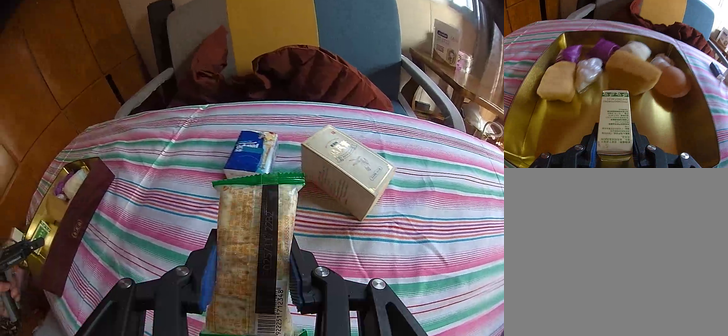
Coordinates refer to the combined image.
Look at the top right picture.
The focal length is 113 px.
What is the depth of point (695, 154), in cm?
12.7
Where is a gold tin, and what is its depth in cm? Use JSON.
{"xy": [525, 124], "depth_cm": 12.6}
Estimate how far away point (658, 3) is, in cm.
63.3
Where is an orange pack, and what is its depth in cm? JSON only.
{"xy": [672, 81], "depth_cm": 16.9}
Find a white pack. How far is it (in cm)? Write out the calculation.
Pixel: (588, 74)
Opposite edges: (575, 74), (600, 76)
Size in the image = √((600 − 575)² + (76 − 74)²) = 25 px
Physical size ≈ 3.5 cm
Depth = focal length × physical size ÷ size in the image = 113 × 3.5 ÷ 25 = 15.8 cm
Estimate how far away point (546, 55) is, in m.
0.17
